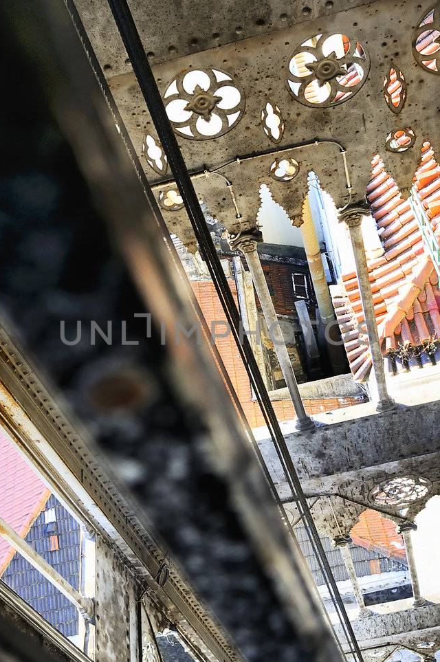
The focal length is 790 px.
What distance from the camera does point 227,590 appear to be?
0.84 metres

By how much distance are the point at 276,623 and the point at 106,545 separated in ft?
21.8

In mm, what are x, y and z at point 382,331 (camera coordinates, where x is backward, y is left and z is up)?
(-12531, -2587, -1)

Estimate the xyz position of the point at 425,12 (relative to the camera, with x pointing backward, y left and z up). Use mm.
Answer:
(-5035, -1313, 2041)

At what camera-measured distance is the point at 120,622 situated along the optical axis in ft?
23.1

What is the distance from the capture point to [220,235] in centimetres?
1286

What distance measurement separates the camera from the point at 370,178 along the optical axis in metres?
5.68

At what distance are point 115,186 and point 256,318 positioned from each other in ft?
31.2

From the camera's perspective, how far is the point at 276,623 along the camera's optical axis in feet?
2.87

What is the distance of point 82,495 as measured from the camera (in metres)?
6.66

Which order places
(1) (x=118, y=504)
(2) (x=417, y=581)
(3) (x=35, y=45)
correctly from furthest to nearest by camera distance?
(2) (x=417, y=581) → (1) (x=118, y=504) → (3) (x=35, y=45)

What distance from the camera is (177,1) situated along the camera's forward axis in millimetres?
4936

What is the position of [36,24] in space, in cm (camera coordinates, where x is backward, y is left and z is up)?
(-62, 14, 24)

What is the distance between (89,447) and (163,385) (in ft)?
18.6

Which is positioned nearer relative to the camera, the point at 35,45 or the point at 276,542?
the point at 35,45

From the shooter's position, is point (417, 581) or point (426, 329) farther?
point (426, 329)

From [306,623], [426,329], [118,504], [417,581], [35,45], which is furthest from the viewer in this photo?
[426,329]

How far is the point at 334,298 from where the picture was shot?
1544 cm

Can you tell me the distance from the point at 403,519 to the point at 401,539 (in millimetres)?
5258

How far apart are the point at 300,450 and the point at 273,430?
4.10 metres

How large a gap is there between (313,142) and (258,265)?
1.15m

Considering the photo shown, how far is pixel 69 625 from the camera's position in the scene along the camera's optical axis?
90.1ft

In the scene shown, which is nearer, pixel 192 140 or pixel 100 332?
pixel 100 332
